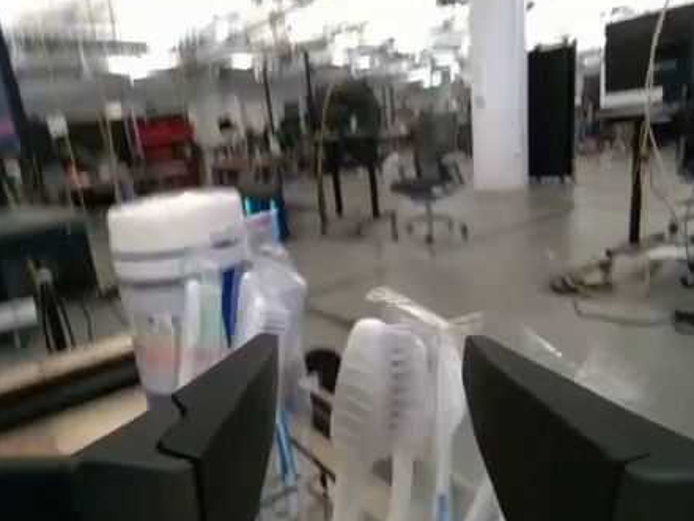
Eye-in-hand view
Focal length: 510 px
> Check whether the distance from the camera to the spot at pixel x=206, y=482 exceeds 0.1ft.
Yes
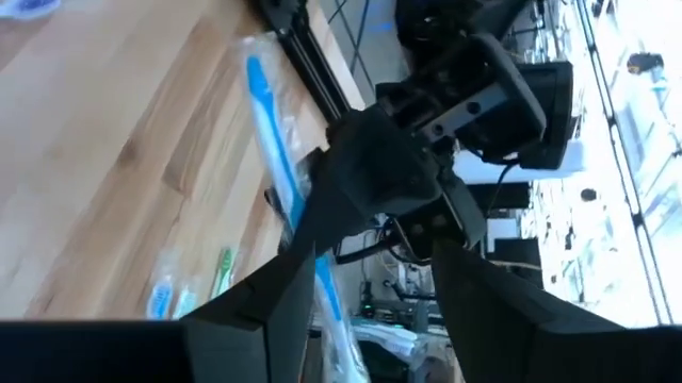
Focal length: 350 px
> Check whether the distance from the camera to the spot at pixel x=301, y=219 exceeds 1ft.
No
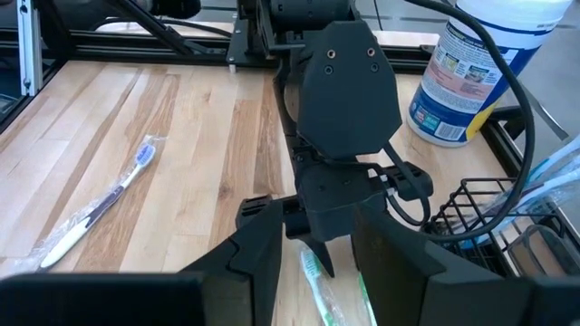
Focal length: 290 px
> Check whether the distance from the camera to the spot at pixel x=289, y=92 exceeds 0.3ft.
Yes
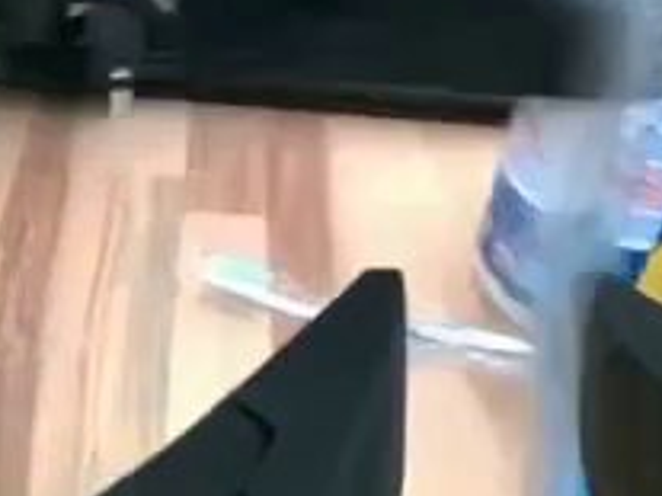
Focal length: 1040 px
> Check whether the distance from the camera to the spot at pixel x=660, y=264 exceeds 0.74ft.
Yes
